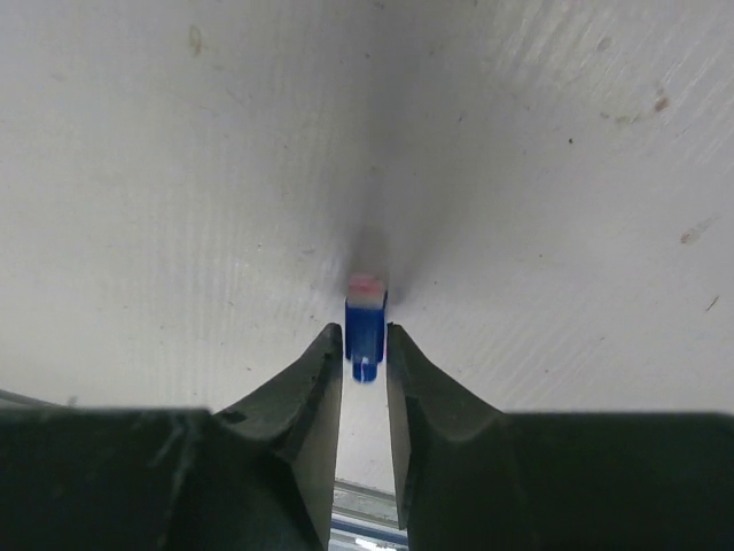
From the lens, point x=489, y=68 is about 10.6 centimetres away.
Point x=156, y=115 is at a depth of 12.3 centimetres.
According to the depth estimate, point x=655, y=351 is 15.7 centimetres from the camera.
